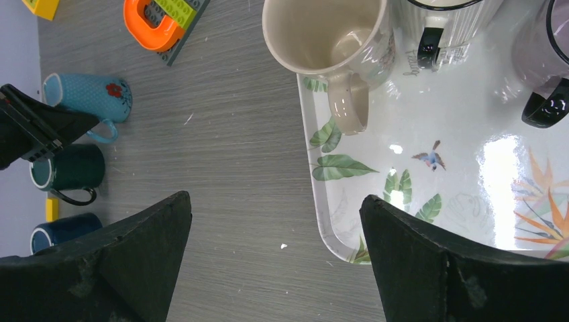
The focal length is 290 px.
Operator: If you average the pixel positions of the seahorse mug near (329, 36) and the blue mug near (95, 95), is the result to the right or left of the blue mug near (95, 95)?
(A) left (B) right
Robot: (B)
Operator: Which of the seahorse mug near (329, 36) or the blue mug near (95, 95) does not have the other one to its left, from the camera's view?
(A) the blue mug (B) the seahorse mug
Robot: (A)
Operator: First claim: the blue mug near (95, 95) is not nearer the camera than the seahorse mug near (329, 36). Second claim: the seahorse mug near (329, 36) is not nearer the camera than the blue mug near (95, 95). Which is mistaken, the second claim or the first claim?
(A) the first claim (B) the second claim
Robot: (B)
Operator: If the camera wanted to lean toward the tray near (447, 155), which way would it lean, right or left?
(A) left (B) right
Robot: (B)
Operator: If a photographer sorted just the seahorse mug near (329, 36) and the blue mug near (95, 95) into near and far layers, would the seahorse mug near (329, 36) go in the foreground or the background?
(A) the foreground (B) the background
Robot: (A)
